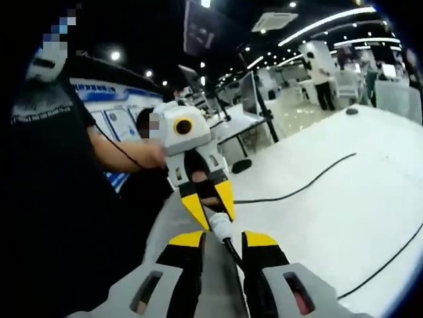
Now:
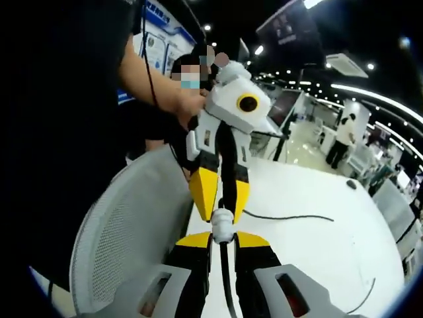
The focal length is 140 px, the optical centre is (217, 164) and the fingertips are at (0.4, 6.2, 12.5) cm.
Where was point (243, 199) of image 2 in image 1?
[228, 196]
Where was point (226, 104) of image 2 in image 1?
[171, 140]
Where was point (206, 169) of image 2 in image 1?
[187, 196]
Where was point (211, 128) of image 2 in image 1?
[179, 164]
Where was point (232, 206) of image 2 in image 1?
[224, 207]
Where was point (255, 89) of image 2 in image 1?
[180, 112]
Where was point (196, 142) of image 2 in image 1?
[173, 183]
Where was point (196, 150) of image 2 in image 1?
[176, 188]
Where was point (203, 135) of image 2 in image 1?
[175, 174]
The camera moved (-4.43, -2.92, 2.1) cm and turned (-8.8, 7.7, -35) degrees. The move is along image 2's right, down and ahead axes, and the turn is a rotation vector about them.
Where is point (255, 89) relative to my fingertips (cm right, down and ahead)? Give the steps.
Match in image 1: (180, 112)
Lens distortion: too large to triangulate
Depth: about 13.6 cm
Right of the camera: about 4.2 cm
Down from the camera: about -8.3 cm
From the fingertips = (right, down, depth) - fingertips = (4.2, -8.3, 13.6) - (0.4, 6.2, 12.5) = (3.8, -14.5, 1.1) cm
Between the fingers? no
